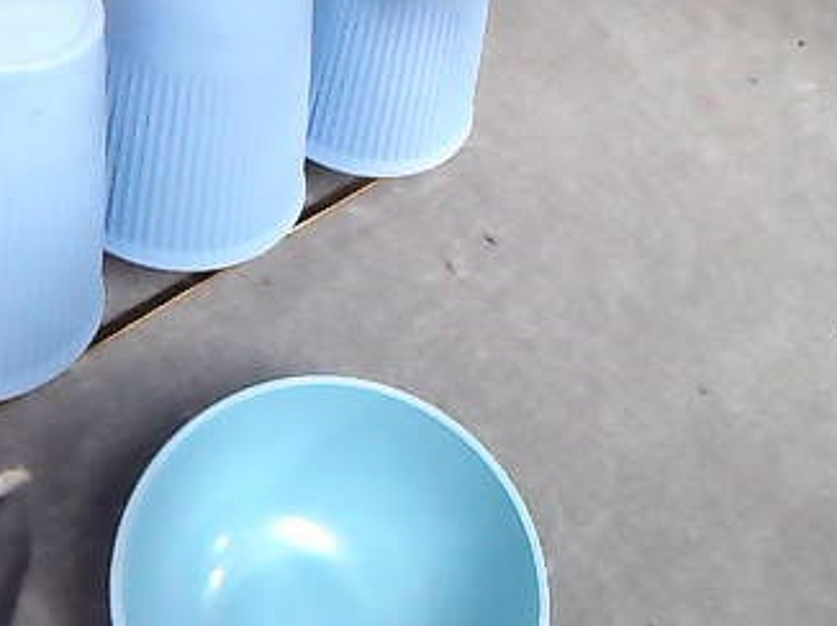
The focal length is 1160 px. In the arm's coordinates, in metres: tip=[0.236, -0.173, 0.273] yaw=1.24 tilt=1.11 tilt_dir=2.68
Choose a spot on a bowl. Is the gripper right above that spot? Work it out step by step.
Bowl: pixel (329, 591)
Where the gripper would land: below the picture
Gap right in the picture ≈ 0.020 m
Gap up in the picture ≈ 0.095 m
Picture right, in the arm's axes = (cos(yaw), sin(yaw)) = (cos(1.24), sin(1.24)) = (0.325, 0.946)
Picture up, in the arm's axes = (-sin(yaw), cos(yaw)) = (-0.946, 0.325)
Move = gap right × picture right + gap up × picture up = 0.020 × (0.325, 0.946) + 0.095 × (-0.946, 0.325) = (-0.083, 0.050) m
New position = tip + move = (0.236, -0.173) + (-0.083, 0.050) = (0.153, -0.123) m
Distance to move = √((-0.083)² + 0.050²) = 0.097 m
Lined up (within 0.02 m)? 0.097 ≥ 0.02, so no
